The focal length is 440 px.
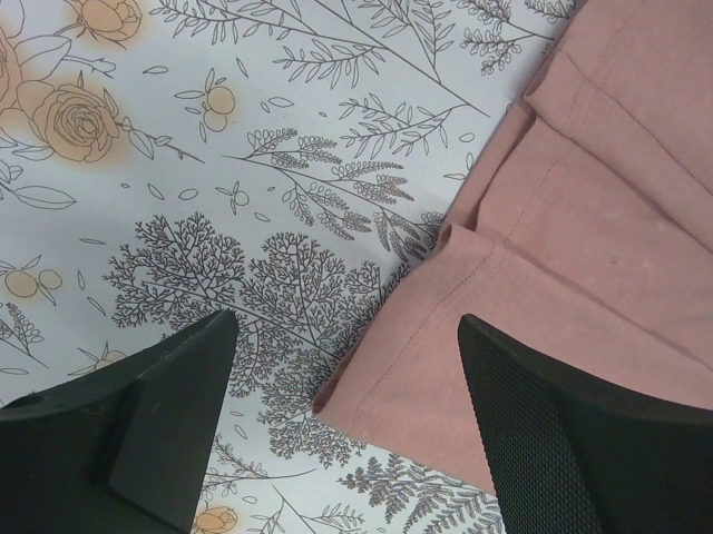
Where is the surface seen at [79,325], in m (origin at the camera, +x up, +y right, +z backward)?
(-0.022, -0.110, -0.177)

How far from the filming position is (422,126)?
173 mm

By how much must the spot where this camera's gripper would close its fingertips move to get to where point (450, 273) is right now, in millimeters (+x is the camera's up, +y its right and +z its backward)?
(17, 43, -26)

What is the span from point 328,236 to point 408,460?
0.376 ft

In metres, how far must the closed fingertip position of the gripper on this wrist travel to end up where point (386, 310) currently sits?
0.039

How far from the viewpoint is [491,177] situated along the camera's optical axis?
181 millimetres

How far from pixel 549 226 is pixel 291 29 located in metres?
0.133

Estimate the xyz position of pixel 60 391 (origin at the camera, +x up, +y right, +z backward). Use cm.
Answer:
(-2.3, -5.4, -8.1)

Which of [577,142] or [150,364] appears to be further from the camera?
[577,142]

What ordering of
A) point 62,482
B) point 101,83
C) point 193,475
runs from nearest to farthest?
1. point 62,482
2. point 193,475
3. point 101,83

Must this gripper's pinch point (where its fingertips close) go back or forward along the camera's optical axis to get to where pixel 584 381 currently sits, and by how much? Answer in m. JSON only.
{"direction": "back", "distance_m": 0.062}

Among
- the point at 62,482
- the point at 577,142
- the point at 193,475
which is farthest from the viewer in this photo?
the point at 577,142

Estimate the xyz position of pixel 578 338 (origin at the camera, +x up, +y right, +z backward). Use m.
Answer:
(-0.032, 0.109, -0.206)

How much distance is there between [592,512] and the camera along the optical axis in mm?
70

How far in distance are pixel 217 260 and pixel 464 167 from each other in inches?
4.24

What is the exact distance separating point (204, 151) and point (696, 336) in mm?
247

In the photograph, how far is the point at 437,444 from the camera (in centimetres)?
21.1

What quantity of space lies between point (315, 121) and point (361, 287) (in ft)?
0.230

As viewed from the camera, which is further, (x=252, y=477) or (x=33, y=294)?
(x=252, y=477)

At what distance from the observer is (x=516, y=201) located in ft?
0.605

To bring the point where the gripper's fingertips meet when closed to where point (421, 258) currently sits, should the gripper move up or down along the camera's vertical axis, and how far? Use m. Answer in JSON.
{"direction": "up", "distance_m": 0.023}

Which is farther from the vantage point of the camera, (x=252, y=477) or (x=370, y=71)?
(x=252, y=477)

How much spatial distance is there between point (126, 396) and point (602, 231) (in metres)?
0.197

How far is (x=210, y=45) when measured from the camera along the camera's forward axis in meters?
0.155

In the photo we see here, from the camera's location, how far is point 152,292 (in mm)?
177

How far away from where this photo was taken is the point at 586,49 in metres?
0.171

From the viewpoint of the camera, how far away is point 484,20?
16.5cm
